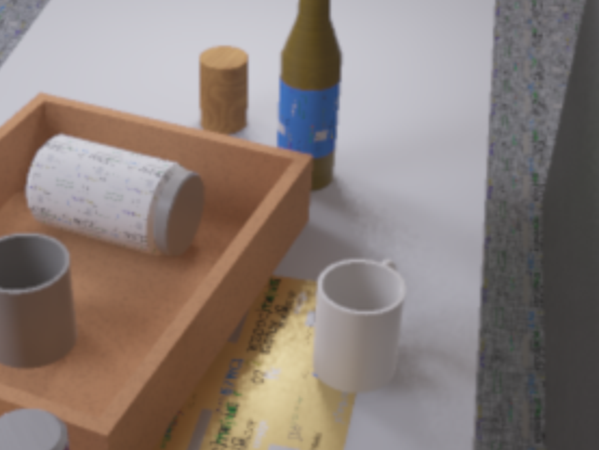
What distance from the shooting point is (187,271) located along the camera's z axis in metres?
1.05

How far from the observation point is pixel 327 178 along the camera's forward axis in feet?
3.86

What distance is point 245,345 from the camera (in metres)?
0.98

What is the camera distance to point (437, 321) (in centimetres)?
101.8

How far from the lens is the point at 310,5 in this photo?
3.523 feet

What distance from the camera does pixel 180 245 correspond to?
3.460ft

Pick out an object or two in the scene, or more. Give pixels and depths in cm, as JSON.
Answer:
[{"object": "jar", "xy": [115, 195], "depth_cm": 102.5}, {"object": "mug", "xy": [20, 314], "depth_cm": 90.3}]
